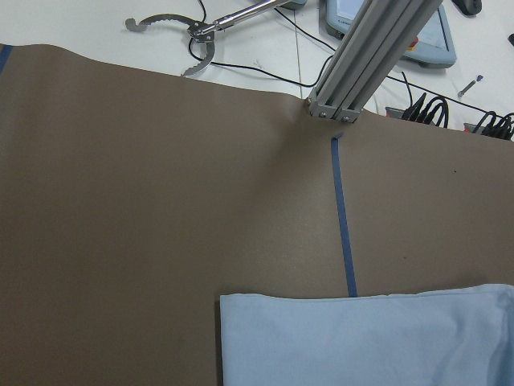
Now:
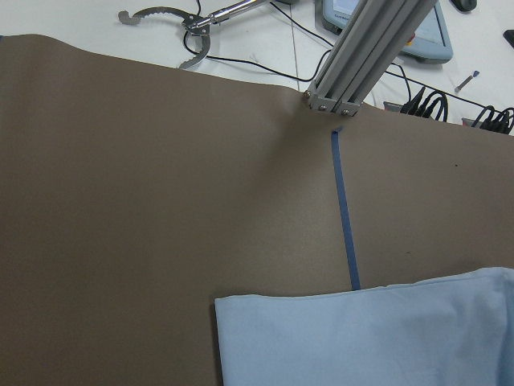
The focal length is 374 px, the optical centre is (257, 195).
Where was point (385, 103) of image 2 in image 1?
[387, 108]
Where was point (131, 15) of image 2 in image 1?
[137, 23]
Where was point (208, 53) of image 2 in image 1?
[212, 59]
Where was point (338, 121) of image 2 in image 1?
[338, 127]
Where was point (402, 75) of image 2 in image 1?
[404, 81]
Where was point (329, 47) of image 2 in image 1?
[332, 53]
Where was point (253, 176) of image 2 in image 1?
[253, 182]
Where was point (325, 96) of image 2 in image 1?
[325, 103]
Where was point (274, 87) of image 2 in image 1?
[275, 94]
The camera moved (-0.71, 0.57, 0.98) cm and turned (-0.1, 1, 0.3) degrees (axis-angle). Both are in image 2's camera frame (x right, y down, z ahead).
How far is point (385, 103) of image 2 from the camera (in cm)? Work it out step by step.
Match in image 1: (387, 108)
Lens distortion: small
Without the rotation = (387, 108) rotated by (0.1, -1, -0.3) degrees = (379, 107)
Parallax in x = 379 - 385 = -6 px, too small to triangulate
Depth by eye ~ 69.8 cm
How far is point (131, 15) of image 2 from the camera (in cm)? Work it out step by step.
Match in image 1: (137, 23)
Lens distortion: small
Without the rotation = (137, 23) rotated by (0.1, -1, -0.3) degrees = (129, 22)
Parallax in y = 22 - 15 = 7 px, too small to triangulate
Depth by eye ~ 62.9 cm
